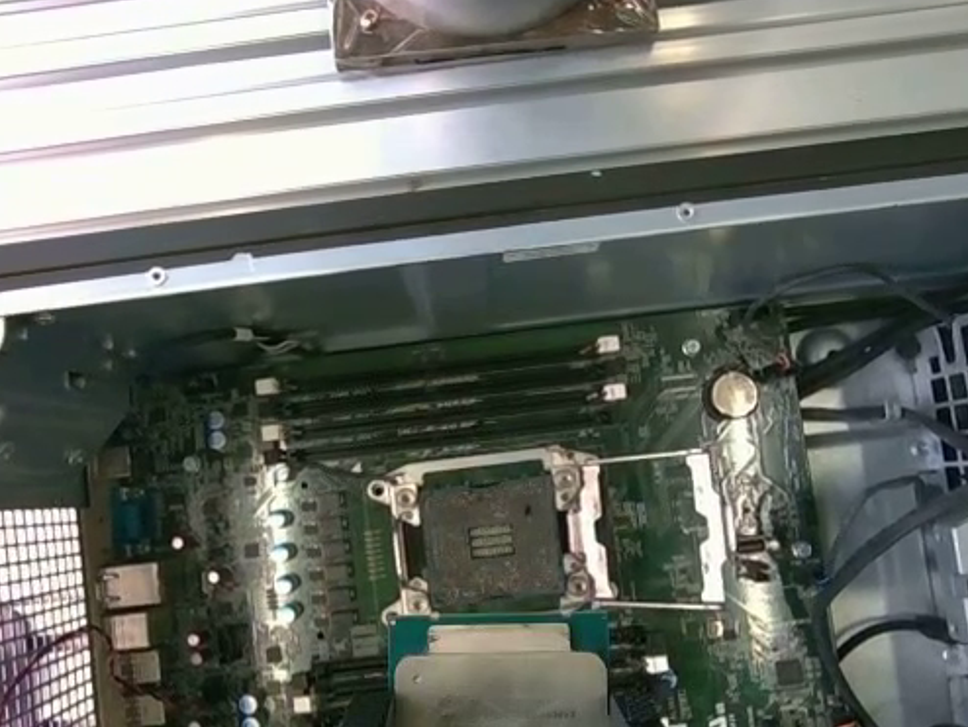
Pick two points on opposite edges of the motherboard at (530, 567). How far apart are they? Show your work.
Actual size ~ 30.3 cm
Edge pixels: (99, 587), (817, 554)
Size in the image = sqrt((817 - 99)**2 + (587 - 554)**2) = 719 px
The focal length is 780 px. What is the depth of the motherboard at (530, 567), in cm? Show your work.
Depth = focal length * actual size / size in the image = 780 * 30.3 / 719 = 32.9 cm
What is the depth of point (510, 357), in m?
0.346
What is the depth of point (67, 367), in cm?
25.9
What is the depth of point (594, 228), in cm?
20.0
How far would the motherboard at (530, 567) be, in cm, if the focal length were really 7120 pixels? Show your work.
Depth = focal length * actual size / size in the image = 7120 * 30.3 / 719 = 300.1 cm
